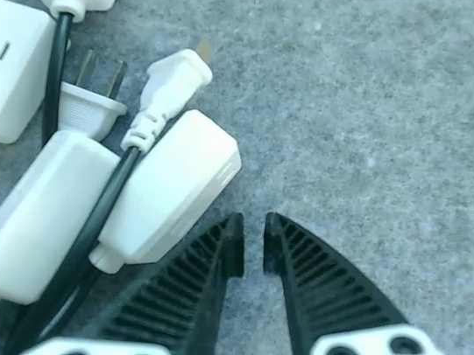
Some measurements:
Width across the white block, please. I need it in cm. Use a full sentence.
The white block is approximately 2.4 centimeters in width.
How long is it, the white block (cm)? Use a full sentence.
The estimated length of the white block is 4.7 centimeters.
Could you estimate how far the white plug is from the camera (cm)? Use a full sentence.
From the viewpoint of this photo, the white plug is 13.2 centimeters away.
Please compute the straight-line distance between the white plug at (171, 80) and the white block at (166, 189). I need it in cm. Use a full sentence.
The vector from the white plug to the white block has a length of 3.9 centimeters.
